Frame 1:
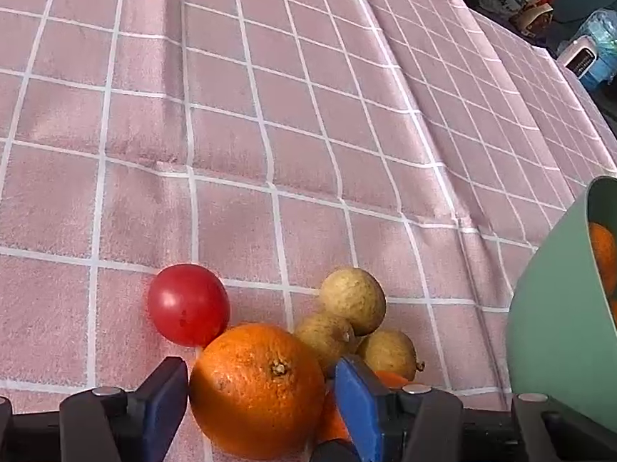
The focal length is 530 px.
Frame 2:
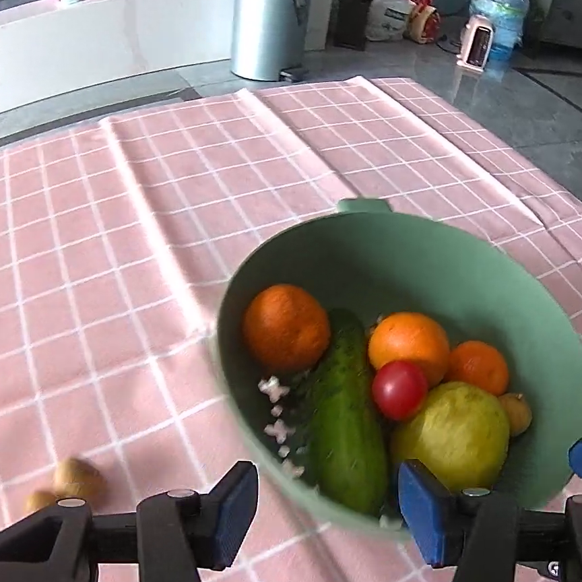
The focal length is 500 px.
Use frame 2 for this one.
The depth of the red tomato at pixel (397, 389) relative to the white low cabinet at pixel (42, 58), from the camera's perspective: closer.
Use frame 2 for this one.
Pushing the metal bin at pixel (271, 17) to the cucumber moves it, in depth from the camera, closer
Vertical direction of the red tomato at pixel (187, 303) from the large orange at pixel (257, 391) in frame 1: up
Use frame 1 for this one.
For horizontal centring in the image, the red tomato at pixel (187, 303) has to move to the right.
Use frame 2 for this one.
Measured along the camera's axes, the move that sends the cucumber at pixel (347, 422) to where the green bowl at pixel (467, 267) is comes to 0.079 m right, 0.085 m up and 0.079 m forward.
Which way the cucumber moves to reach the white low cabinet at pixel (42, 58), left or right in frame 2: left.
